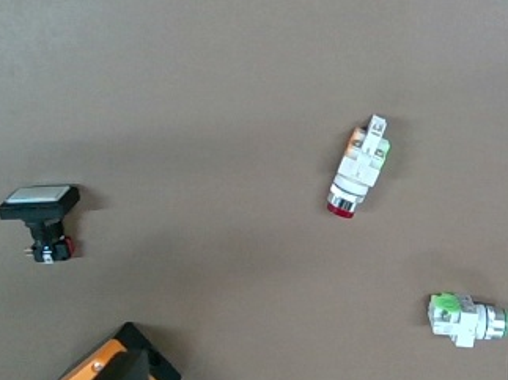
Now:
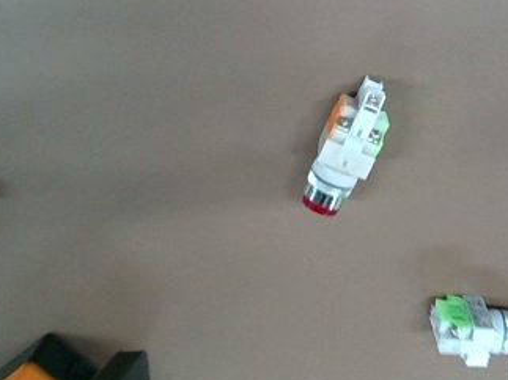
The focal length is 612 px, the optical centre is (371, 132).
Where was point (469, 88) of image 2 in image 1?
[450, 124]
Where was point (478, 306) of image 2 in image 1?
[466, 300]
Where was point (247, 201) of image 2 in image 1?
[285, 212]
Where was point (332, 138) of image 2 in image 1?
[348, 155]
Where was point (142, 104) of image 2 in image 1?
[211, 136]
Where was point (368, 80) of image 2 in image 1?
[375, 117]
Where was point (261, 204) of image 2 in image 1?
[296, 215]
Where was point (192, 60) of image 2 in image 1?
[249, 104]
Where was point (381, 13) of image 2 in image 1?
[383, 69]
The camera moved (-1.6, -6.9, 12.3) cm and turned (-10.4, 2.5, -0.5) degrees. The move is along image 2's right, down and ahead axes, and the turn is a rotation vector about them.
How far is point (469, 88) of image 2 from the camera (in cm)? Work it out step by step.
Match in image 1: (450, 124)
Lens distortion: small
Without the rotation = (450, 124) rotated by (10.4, -2.5, 0.5) degrees = (425, 12)
Disparity in y = 12 - 88 = -76 px
Pixels from centre = 12 - 132 = -120 px
Depth = (focal length * move down - pixels from centre * move ahead) / disparity = (612 * (-6.9) - (-120) * 12.3) / (-76) = (-4222.8 - (-1476)) / (-76) = -2746.8 / (-76) = 36.1 cm
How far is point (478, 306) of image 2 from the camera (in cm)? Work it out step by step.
Match in image 1: (466, 300)
Lens distortion: small
Without the rotation = (466, 300) rotated by (10.4, -2.5, 0.5) degrees = (435, 185)
Disparity in y = 185 - 306 = -121 px
Pixels from centre = 185 - 132 = 53 px
Depth = (focal length * move down - pixels from centre * move ahead) / disparity = (612 * (-6.9) - 53 * 12.3) / (-121) = (-4222.8 - 651.9) / (-121) = -4874.7 / (-121) = 40.3 cm
